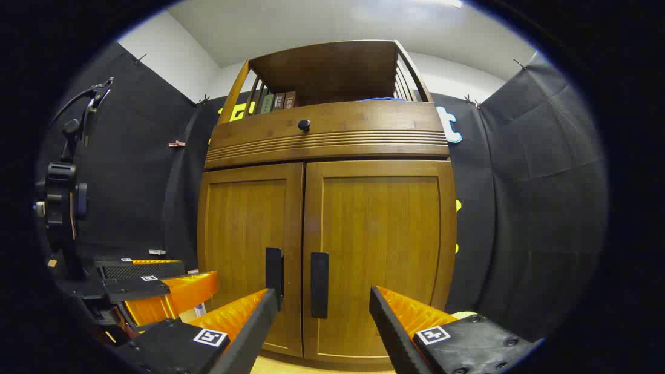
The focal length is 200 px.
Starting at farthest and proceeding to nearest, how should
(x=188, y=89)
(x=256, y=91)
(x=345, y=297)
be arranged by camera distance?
(x=188, y=89)
(x=256, y=91)
(x=345, y=297)

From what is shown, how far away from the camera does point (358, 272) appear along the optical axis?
30.2 cm

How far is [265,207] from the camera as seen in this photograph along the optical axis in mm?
362

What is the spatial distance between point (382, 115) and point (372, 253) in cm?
30.2

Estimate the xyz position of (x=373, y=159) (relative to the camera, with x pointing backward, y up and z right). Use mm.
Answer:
(-355, 59, 76)

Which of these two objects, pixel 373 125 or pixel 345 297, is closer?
pixel 345 297

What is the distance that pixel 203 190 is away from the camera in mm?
391

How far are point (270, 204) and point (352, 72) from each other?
687 mm

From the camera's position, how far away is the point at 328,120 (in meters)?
0.386

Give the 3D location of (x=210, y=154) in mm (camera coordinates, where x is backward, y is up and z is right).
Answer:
(-418, 102, -307)

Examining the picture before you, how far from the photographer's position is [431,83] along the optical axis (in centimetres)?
107.6

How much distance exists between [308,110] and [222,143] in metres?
0.232

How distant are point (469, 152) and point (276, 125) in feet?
3.200

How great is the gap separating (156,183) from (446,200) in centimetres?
119.8

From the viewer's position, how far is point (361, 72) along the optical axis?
2.191ft

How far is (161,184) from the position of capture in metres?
0.739

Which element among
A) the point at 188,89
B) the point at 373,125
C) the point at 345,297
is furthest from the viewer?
the point at 188,89

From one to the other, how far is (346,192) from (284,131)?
0.206 m

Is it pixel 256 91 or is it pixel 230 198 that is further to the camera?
pixel 256 91

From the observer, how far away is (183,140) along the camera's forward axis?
900mm

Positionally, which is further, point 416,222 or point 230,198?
point 230,198

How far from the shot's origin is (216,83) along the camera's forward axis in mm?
1615

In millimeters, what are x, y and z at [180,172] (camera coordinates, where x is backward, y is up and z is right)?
(-840, 117, -849)
